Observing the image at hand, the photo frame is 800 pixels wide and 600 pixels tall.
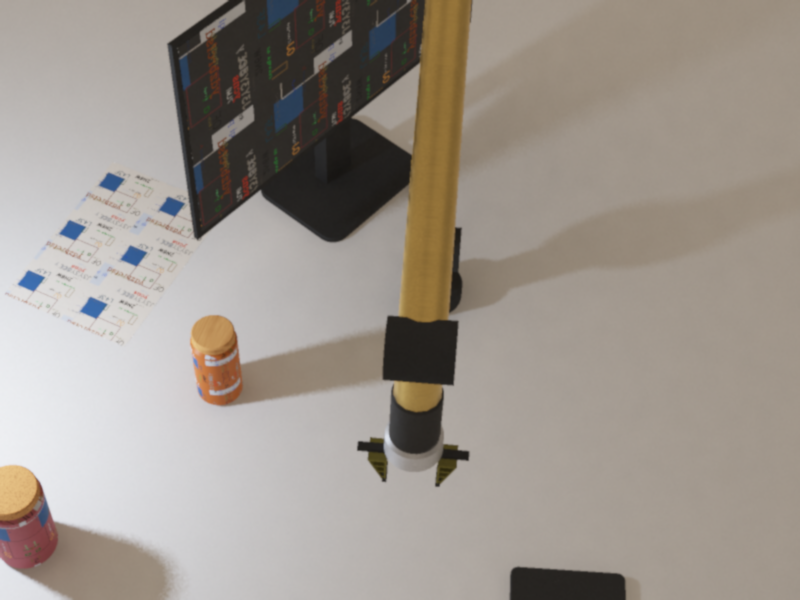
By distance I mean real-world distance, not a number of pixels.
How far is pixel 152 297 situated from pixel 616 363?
690 millimetres

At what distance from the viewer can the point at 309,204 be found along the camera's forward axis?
2.388 metres

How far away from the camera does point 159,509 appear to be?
2.072m

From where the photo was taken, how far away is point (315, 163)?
2398mm

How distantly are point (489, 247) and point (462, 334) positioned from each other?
171mm

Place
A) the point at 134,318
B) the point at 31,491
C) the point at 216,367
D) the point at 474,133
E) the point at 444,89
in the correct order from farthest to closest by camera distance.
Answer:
1. the point at 474,133
2. the point at 134,318
3. the point at 216,367
4. the point at 31,491
5. the point at 444,89

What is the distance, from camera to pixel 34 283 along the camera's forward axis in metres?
2.297

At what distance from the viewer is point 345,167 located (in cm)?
243.0

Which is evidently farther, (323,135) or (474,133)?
(474,133)

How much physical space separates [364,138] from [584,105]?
14.68 inches

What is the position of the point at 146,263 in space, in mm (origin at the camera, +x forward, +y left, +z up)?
(2324, 383, 55)

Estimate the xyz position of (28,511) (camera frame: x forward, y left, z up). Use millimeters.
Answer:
(1918, 463, -263)

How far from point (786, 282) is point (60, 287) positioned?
1.090 m

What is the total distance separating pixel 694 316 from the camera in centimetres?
228.3

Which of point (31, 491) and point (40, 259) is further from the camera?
point (40, 259)

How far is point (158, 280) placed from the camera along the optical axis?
2.305 m

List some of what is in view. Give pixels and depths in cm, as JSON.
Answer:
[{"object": "jar", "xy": [216, 360], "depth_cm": 207.9}]

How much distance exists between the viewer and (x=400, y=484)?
210.2cm
